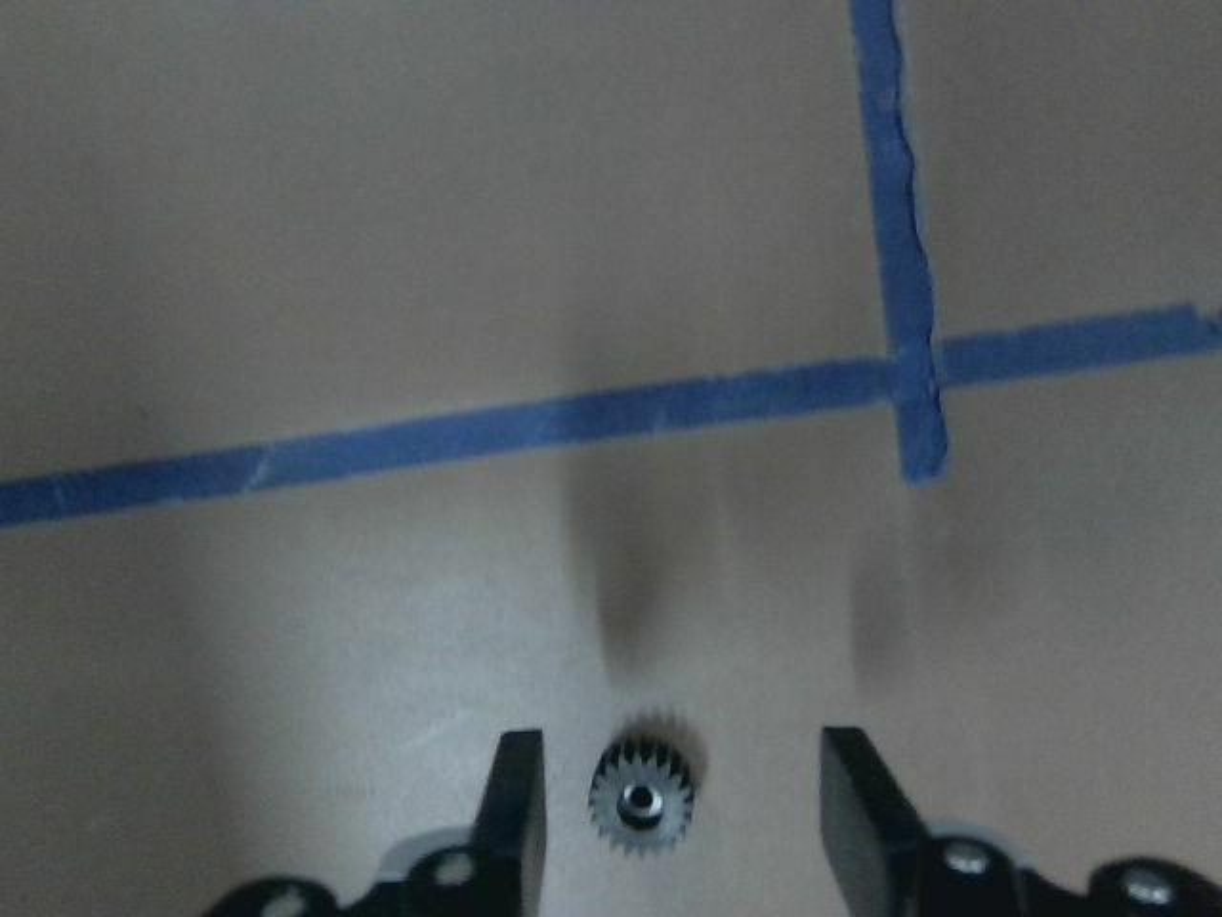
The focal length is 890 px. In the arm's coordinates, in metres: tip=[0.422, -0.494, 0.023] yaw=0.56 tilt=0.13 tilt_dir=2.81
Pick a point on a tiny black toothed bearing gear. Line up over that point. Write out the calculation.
Tiny black toothed bearing gear: at (642, 793)
Spot straight below the gripper: (682, 727)
Offset right in the image ≈ -0.008 m
Offset up in the image ≈ -0.014 m
Image right, in the arm's axes = (cos(yaw), sin(yaw)) = (cos(0.56), sin(0.56)) = (0.847, 0.531)
Image up, in the arm's axes = (-sin(yaw), cos(yaw)) = (-0.531, 0.847)
Move = offset right × image right + offset up × image up = -0.008 × (0.847, 0.531) + (-0.014) × (-0.531, 0.847) = (0.001, -0.016) m
Goal = tip + move = (0.422, -0.494) + (0.001, -0.016) = (0.423, -0.510) m
Length of the move = √(0.001² + (-0.016)²) = 0.016 m
Already lined up (within 0.02 m)? 0.016 < 0.02, so yes
